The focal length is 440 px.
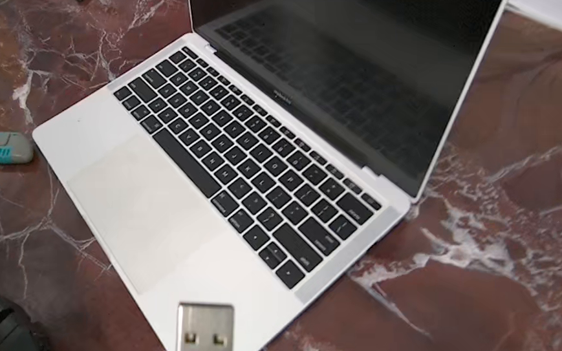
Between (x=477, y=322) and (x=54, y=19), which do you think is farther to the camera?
(x=54, y=19)

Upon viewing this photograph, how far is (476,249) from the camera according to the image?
0.360 m

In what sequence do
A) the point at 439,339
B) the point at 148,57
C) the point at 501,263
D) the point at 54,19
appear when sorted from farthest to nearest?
the point at 54,19
the point at 148,57
the point at 501,263
the point at 439,339

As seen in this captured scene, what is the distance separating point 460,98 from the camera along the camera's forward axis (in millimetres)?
290

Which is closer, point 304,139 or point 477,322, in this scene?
point 477,322

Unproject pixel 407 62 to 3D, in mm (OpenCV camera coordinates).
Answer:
(78, -69, 301)

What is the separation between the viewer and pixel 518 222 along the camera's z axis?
37.4cm

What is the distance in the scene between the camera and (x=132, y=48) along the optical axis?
1.652 feet

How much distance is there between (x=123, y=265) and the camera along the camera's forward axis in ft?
1.107

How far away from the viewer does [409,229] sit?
37.0 cm

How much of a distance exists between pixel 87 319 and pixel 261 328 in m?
0.136

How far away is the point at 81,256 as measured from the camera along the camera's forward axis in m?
0.350

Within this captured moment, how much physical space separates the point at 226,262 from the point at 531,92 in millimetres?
322

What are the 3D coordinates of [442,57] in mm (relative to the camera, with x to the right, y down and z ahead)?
(93, -67, 283)

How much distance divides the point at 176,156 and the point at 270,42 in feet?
0.428

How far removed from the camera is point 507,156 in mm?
409

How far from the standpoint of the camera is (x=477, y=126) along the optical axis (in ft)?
1.403

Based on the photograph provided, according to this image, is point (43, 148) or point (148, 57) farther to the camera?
point (148, 57)

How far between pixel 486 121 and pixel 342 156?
0.136m

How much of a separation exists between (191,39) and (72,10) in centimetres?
20.5

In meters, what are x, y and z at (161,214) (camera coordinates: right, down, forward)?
(-0.105, 0.031, 0.364)

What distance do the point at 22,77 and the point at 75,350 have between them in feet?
1.088

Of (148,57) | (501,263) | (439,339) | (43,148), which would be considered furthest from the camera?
(148,57)
